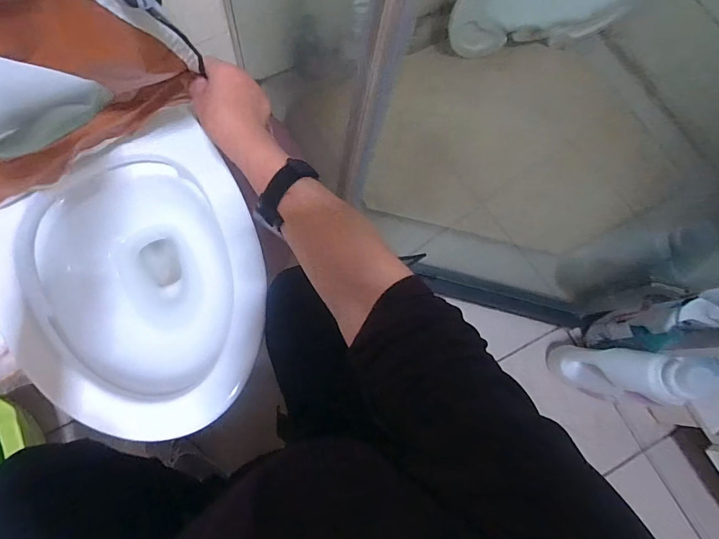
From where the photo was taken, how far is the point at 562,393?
0.939 metres

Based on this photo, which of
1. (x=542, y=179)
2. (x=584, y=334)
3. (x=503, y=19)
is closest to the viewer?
(x=584, y=334)

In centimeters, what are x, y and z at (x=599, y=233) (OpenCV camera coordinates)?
(47.9, -7.3, 89.6)

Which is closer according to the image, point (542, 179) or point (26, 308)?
point (26, 308)

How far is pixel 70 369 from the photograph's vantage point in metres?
0.469

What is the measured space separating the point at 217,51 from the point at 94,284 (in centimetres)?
53.7

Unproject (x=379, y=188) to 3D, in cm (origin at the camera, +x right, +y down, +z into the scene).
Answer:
(3.9, -18.3, 93.8)

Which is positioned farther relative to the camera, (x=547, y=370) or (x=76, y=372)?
(x=547, y=370)

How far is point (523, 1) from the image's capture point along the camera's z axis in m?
1.115

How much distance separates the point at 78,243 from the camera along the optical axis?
0.601 meters

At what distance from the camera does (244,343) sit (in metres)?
0.512

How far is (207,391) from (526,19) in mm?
1205

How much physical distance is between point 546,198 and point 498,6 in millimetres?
552

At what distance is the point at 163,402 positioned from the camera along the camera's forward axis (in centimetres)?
48.1

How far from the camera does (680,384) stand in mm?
694

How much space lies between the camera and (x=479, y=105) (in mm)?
1048

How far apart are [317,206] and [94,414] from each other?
0.375 m

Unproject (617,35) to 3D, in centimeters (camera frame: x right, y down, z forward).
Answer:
(64.5, -59.3, 112.6)

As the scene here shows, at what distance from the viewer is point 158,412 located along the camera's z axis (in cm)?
47.5

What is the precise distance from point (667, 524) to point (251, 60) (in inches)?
51.36

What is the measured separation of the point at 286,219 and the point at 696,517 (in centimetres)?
101.7

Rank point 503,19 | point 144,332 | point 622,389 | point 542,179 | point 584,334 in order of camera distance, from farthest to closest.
point 503,19 → point 542,179 → point 584,334 → point 622,389 → point 144,332

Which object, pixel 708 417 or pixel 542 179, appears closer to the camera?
pixel 708 417
